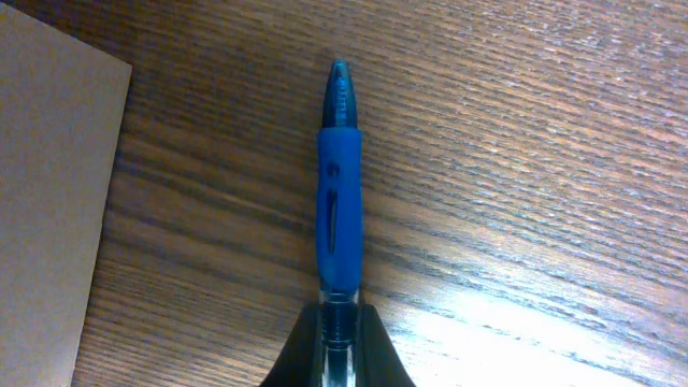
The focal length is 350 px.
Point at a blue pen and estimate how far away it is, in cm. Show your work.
Location: (340, 205)
Edges: (316, 223), (361, 223)
Apparent size = 361 - 316 = 45 px
Actual size ≈ 1.2 cm
Distance = focal length · actual size / apparent size = 350 · 1.2 / 45 = 9.3 cm
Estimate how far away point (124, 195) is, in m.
0.098
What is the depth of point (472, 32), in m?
0.092
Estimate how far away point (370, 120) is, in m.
0.095
